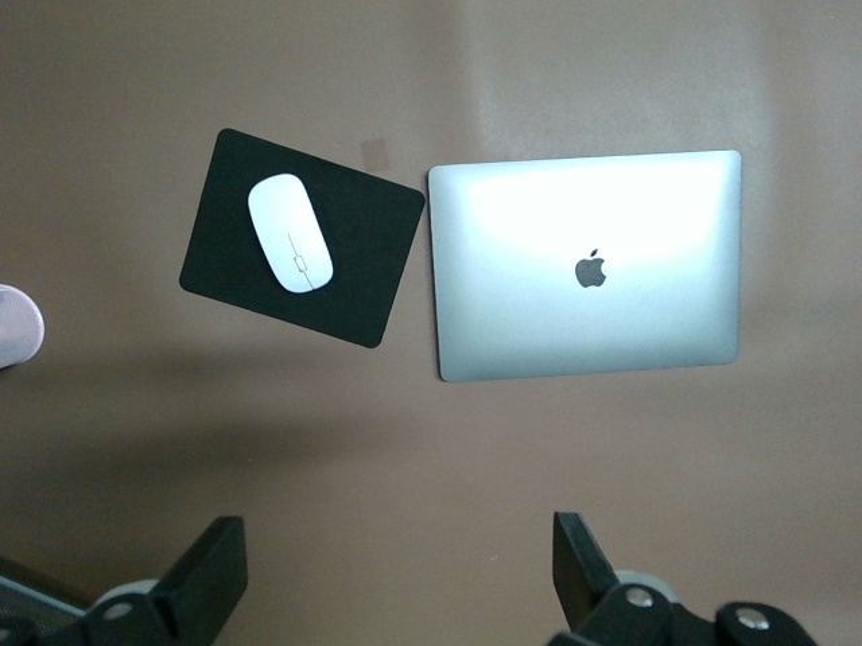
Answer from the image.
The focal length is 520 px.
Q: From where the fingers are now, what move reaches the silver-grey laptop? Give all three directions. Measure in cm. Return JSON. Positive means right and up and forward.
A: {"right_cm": 15.1, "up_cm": 9.3, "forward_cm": 35.6}
